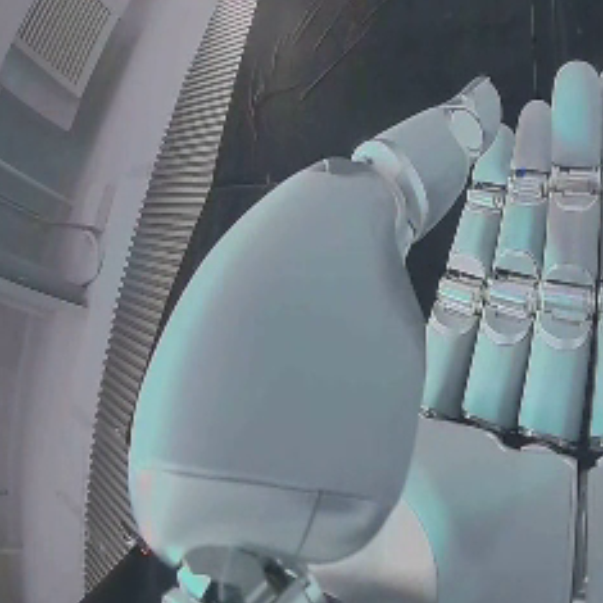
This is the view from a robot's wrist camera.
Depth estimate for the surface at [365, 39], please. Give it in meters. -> 0.879 m.
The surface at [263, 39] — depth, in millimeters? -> 1201 mm.
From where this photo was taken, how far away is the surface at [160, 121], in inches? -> 58.0 in.
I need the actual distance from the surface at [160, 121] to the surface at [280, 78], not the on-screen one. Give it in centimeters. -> 71.4 cm.
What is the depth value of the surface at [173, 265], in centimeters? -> 115.1 cm.
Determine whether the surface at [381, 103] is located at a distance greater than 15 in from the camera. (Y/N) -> Y.
